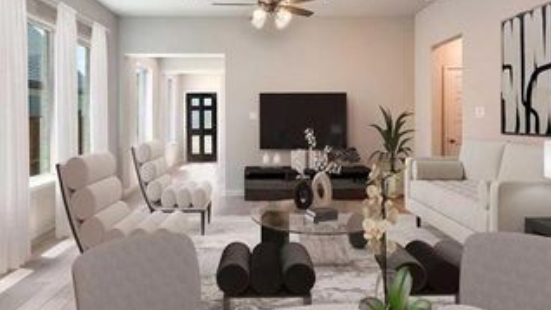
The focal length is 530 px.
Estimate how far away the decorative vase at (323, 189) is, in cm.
434.4
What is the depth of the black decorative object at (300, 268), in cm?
289.3
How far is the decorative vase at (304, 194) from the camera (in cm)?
421.1
